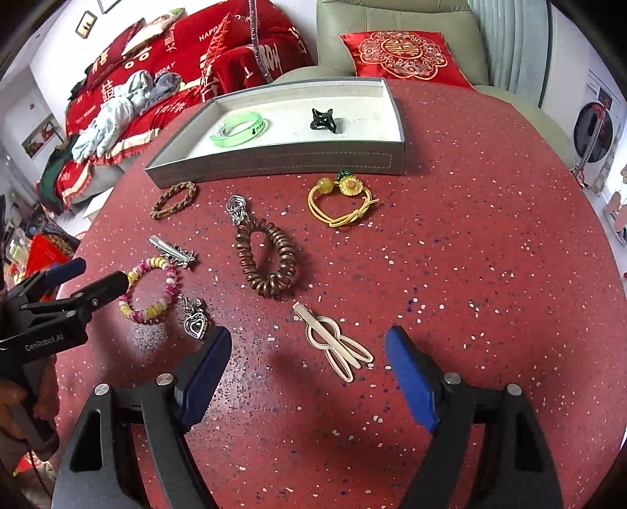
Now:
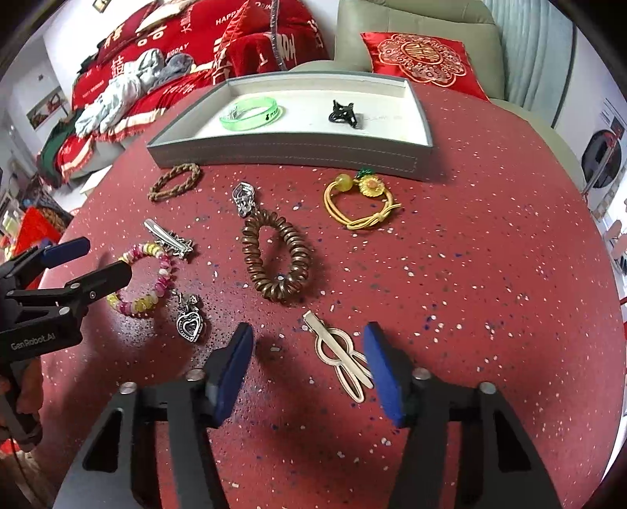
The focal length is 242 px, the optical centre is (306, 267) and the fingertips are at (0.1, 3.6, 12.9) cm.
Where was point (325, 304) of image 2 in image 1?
[313, 296]
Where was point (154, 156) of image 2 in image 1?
[153, 178]
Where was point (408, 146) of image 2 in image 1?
[382, 144]
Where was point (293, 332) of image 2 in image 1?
[286, 322]
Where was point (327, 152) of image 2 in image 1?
[309, 159]
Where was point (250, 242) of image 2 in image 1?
[243, 247]
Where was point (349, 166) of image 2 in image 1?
[330, 169]
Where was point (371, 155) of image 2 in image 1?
[349, 157]
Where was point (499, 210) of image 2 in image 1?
[479, 194]
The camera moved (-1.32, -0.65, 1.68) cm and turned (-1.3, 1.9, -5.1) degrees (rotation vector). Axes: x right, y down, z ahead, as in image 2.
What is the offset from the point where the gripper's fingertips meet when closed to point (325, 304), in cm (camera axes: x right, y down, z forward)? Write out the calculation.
Match in image 1: (313, 296)
Lens distortion: small
Corrected for the turn = (313, 296) rotated by (1.3, -1.9, 5.1) degrees = (303, 291)
Shift in x = 303 − 325 = -22 px
Pixels from centre = 303 − 306 = -3 px
Depth = (focal length × move right − pixels from centre × move ahead) ÷ shift = (242 × (-1.32) − (-3) × 1.68) ÷ (-22) = (-319.44 − (-5.04)) ÷ (-22) = -314.4 ÷ (-22) = 14.3 cm
Right of the camera = (x − centre x) × depth ÷ focal length = (325 − 306) × 14.3 ÷ 242 = 1.1 cm
Down from the camera = (y − centre y) × depth ÷ focal length = (304 − 267) × 14.3 ÷ 242 = 2.2 cm
From the fingertips = (right, down, depth) − fingertips = (1.1, 2.2, 14.3) − (0.1, 3.6, 12.9) = (1.0, -1.4, 1.4) cm
Between the fingers? no
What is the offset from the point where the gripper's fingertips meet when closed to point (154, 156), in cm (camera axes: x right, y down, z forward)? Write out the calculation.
Match in image 1: (153, 178)
Lens distortion: too large to triangulate
Estimated depth ≈ 21.5 cm
Right of the camera ≈ -17.4 cm
Down from the camera ≈ -12.7 cm
From the fingertips = (right, down, depth) − fingertips = (-17.4, -12.7, 21.5) − (0.1, 3.6, 12.9) = (-17.5, -16.3, 8.6) cm
Between the fingers? no
